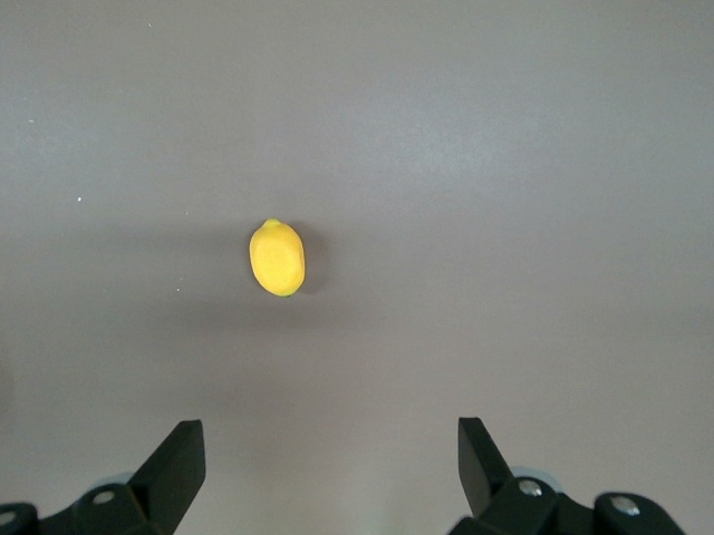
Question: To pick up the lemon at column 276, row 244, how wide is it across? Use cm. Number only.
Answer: 6

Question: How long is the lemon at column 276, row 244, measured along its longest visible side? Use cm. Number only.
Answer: 9

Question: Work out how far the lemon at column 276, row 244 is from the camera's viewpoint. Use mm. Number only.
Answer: 480

